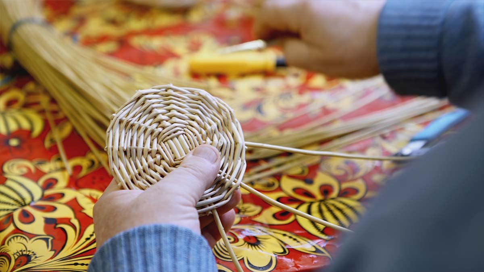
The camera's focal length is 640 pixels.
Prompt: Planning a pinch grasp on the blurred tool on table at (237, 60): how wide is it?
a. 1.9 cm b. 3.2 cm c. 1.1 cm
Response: b

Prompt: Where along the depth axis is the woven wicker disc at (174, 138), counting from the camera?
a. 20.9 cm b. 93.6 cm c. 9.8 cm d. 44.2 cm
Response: d

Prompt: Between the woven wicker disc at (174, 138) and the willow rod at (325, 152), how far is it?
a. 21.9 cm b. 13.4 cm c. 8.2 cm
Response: b

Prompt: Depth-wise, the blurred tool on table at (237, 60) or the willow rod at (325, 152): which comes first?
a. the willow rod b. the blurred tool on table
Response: a

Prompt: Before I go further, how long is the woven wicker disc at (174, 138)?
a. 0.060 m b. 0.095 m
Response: b

